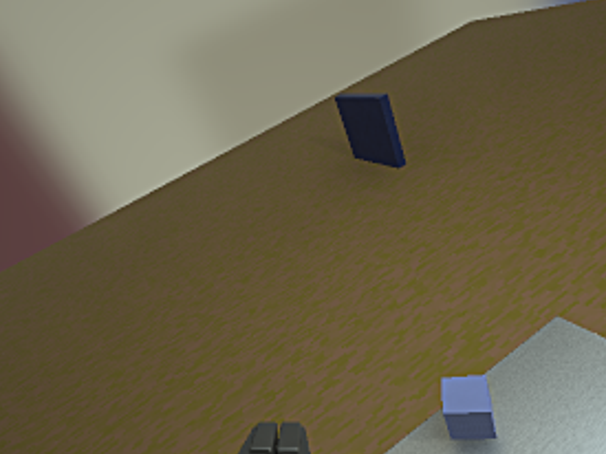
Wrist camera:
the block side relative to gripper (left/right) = right
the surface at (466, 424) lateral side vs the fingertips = right
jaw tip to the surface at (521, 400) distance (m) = 0.43
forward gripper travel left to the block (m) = 0.30
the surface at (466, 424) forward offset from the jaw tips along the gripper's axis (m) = 0.31
